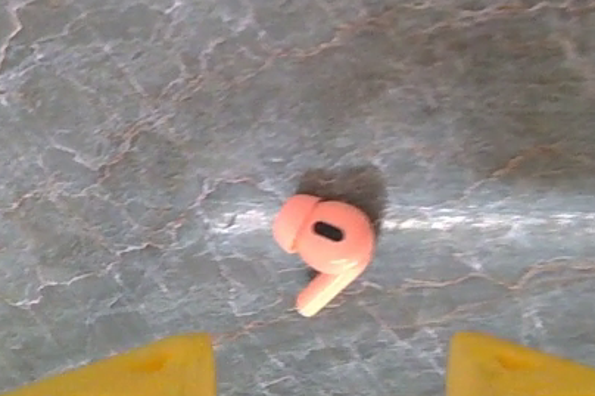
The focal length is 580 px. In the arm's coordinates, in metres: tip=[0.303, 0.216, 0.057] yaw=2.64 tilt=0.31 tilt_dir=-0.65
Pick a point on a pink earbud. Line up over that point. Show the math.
Pink earbud: at (323, 239)
Where the gripper would land: (375, 253)
Gap right in the image ≈ -0.011 m
Gap up in the image ≈ 0.003 m
Image right, in the arm's axes = (cos(yaw), sin(yaw)) = (cos(2.64), sin(2.64)) = (-0.877, 0.481)
Image up, in the arm's axes = (-sin(yaw), cos(yaw)) = (-0.481, -0.877)
Move = gap right × image right + gap up × image up = -0.011 × (-0.877, 0.481) + 0.003 × (-0.481, -0.877) = (0.008, -0.008) m
Target = tip + move = (0.303, 0.216) + (0.008, -0.008) = (0.311, 0.208) m
Distance to move = √(0.008² + (-0.008)²) = 0.011 m
Lined up before the move (within 0.02 m)? 0.011 < 0.02, so yes
